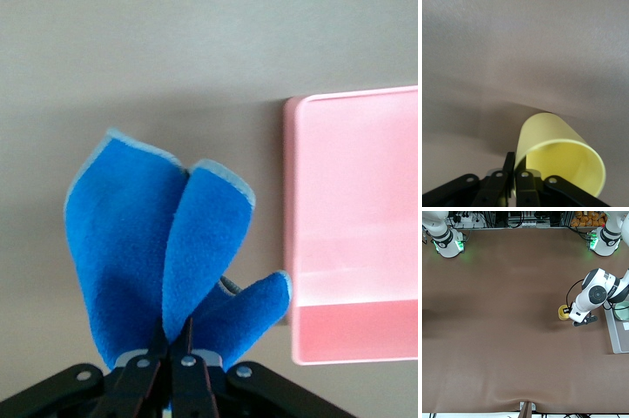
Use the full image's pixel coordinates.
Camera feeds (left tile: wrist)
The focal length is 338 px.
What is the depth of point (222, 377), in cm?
11.4
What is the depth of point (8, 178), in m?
0.448
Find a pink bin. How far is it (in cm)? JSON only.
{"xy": [369, 219], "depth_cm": 45.0}
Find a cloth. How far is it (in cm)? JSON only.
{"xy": [142, 252], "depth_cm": 15.9}
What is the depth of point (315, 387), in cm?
57.9
